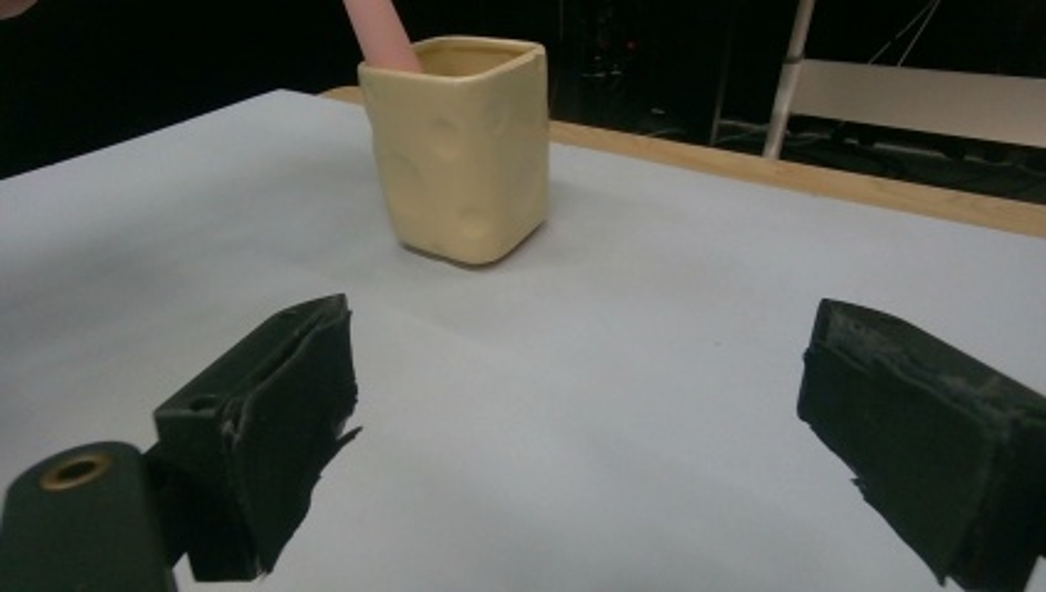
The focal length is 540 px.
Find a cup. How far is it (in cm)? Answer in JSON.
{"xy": [460, 117], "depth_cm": 25.9}
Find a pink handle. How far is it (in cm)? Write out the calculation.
Location: (383, 38)
Opposite edges: (361, 45), (400, 27)
Size in pixels = sqrt((400 - 361)^2 + (45 - 27)^2) = 43 px
True size ≈ 2.1 cm
Depth = focal length * true size / size in pixels = 540 * 2.1 / 43 = 26.4 cm
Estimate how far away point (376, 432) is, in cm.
22.7
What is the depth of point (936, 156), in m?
1.788
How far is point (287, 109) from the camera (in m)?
0.585
